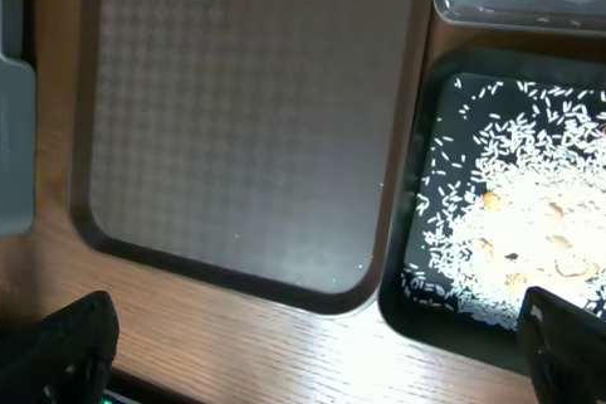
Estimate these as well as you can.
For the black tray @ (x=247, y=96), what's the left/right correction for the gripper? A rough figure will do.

Left: 0.05 meters.

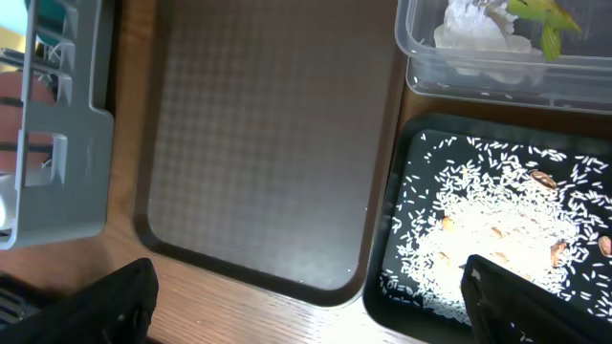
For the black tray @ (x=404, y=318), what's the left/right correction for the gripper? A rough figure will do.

Right: 0.09 meters.

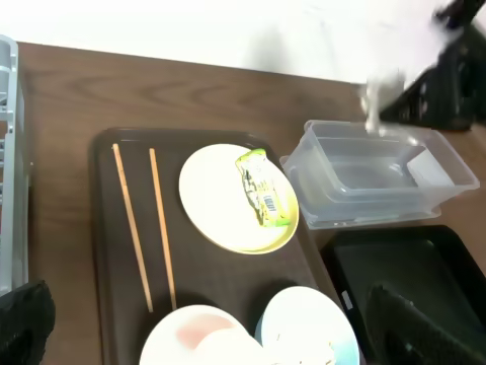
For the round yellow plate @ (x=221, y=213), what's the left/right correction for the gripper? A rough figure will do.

Right: 0.02 meters.

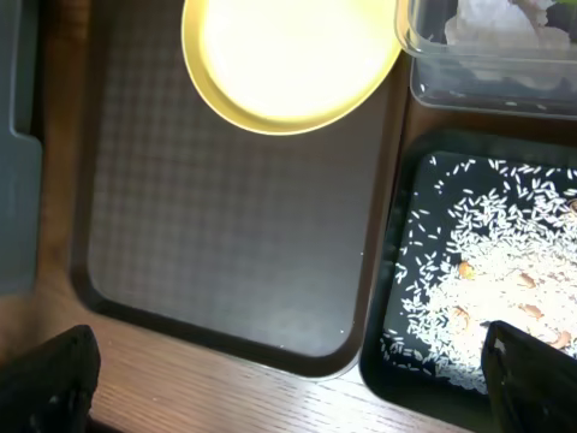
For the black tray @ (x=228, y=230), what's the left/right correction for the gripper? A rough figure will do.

Left: 0.05 meters.

